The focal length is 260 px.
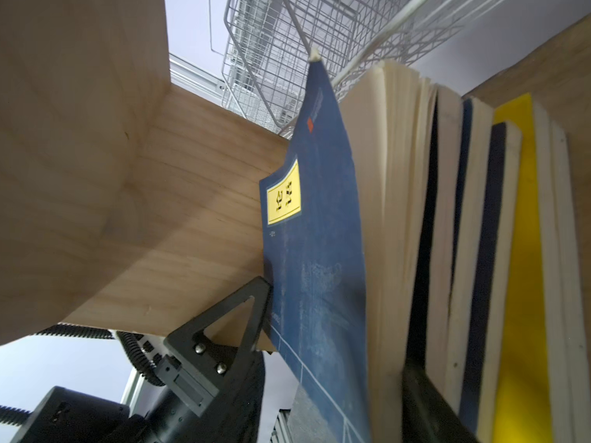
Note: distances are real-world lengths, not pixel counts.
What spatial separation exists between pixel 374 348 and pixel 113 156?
0.662ft

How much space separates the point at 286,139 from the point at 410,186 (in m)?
0.204

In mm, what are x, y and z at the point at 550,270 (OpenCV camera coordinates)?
(91, 16, 83)

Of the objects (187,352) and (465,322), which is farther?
(187,352)

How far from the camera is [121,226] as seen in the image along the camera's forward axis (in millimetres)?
231

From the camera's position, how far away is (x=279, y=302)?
17.7cm

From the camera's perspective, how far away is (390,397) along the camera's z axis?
0.244ft

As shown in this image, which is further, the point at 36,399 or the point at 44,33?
the point at 36,399

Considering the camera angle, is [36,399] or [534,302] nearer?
[534,302]

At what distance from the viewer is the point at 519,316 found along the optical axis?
0.084m

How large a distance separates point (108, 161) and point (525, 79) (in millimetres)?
262

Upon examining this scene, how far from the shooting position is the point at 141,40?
0.173 m

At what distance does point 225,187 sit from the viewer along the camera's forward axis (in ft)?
0.839

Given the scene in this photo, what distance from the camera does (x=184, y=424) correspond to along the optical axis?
0.761 feet

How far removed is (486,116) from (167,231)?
0.240 meters

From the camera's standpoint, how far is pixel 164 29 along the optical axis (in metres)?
0.200

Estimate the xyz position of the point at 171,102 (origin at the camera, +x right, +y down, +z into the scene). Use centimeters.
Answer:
(-10.5, -9.7, 24.0)

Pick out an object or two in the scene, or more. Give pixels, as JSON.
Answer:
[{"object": "navy books", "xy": [314, 253]}]
